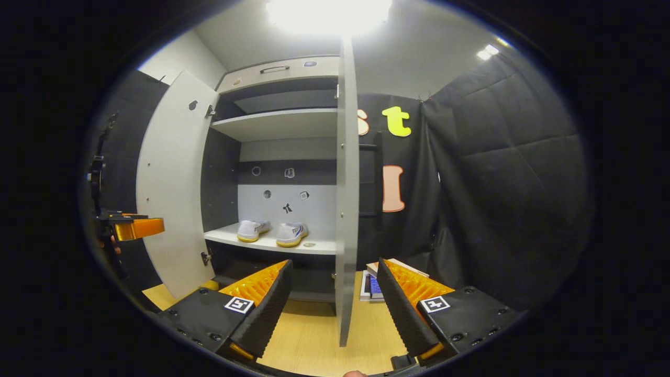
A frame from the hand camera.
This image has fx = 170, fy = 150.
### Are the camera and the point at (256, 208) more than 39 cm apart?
yes

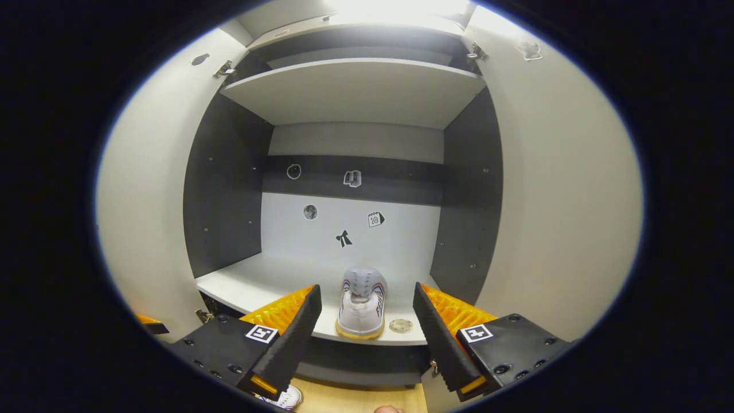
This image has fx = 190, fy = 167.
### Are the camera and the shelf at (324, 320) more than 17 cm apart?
yes

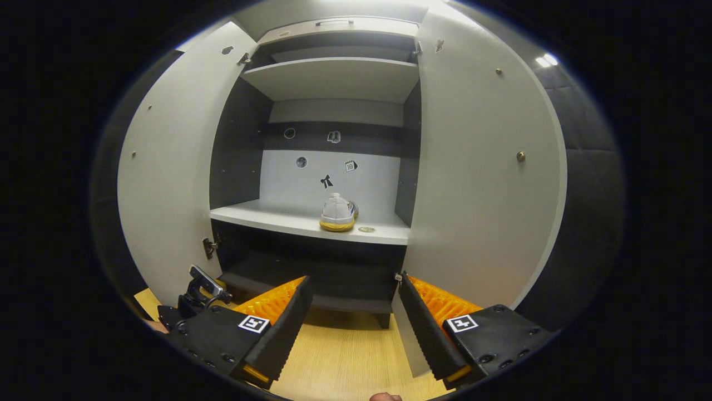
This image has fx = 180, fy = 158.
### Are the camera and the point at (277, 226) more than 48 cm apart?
no

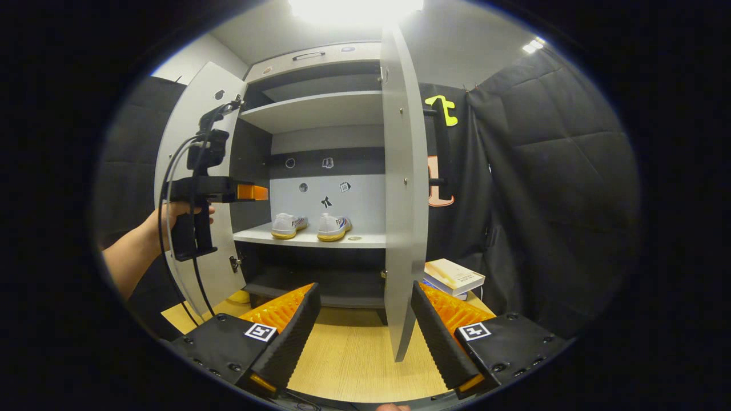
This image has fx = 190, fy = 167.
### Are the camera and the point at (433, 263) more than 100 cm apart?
no

